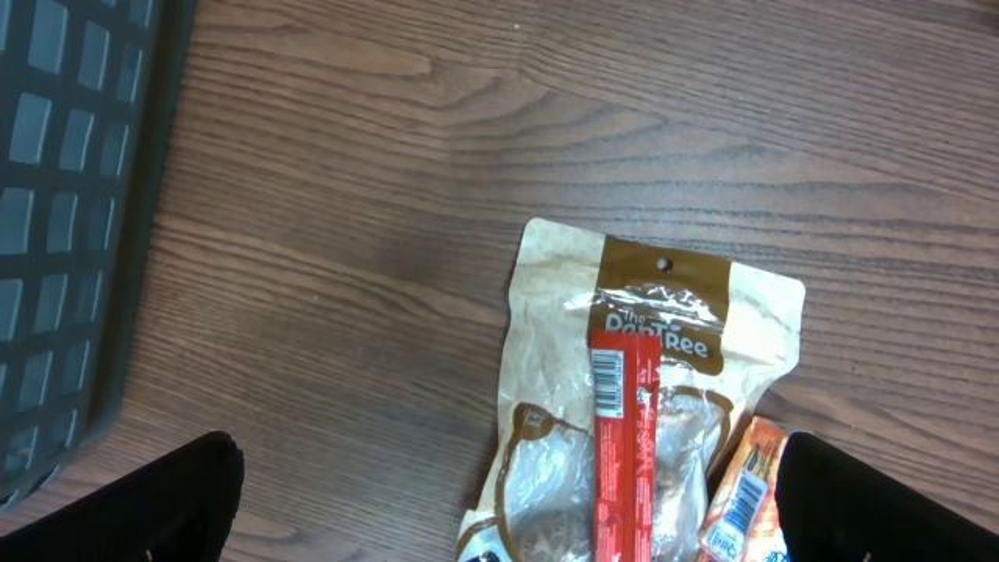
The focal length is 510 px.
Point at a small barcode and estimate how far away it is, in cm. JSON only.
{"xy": [604, 358], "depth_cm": 24.9}
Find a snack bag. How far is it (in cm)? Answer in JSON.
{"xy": [595, 283], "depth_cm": 26.5}
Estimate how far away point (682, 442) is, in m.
0.258
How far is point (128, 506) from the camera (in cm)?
6.7
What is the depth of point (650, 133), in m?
0.274
